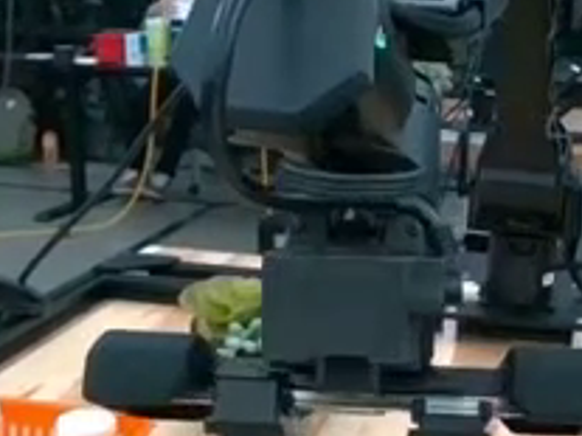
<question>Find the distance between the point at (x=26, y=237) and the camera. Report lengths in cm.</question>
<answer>388.9 cm</answer>
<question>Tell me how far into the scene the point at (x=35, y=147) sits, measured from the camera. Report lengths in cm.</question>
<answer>453.9 cm</answer>
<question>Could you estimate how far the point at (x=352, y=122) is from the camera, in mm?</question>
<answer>285 mm</answer>
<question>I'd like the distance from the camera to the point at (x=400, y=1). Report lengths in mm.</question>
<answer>334 mm</answer>
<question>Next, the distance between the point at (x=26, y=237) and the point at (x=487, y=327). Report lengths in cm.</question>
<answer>337.5 cm</answer>
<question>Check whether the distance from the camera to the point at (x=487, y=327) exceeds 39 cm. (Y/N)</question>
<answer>Y</answer>
